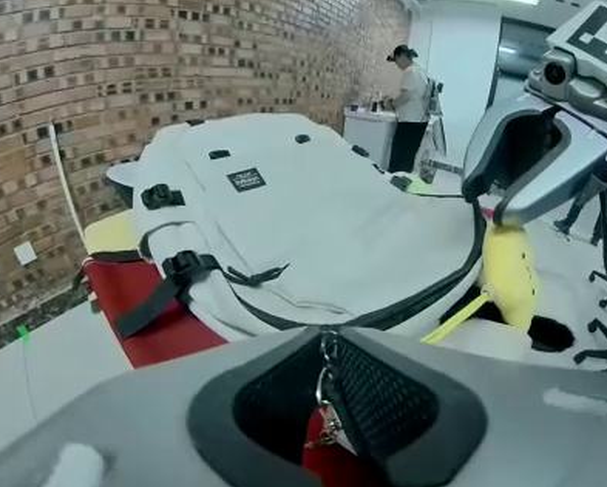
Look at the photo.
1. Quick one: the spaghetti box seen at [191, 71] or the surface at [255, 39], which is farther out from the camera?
not visible
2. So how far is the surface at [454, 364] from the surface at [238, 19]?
about 1.666 m
